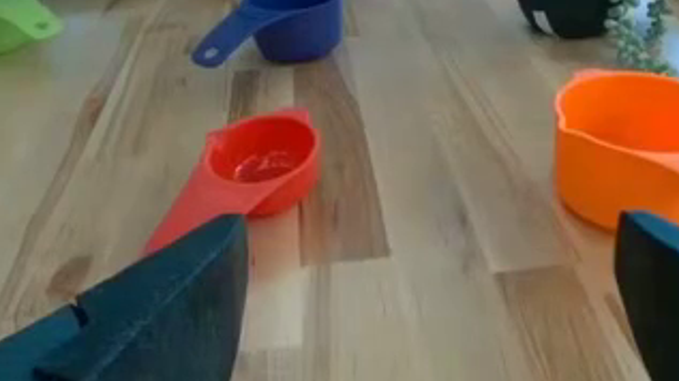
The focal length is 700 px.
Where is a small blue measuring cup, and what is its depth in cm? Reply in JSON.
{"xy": [285, 13], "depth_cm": 50.4}
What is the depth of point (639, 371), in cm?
27.0
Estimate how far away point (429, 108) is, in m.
0.463
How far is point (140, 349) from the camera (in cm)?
6.8
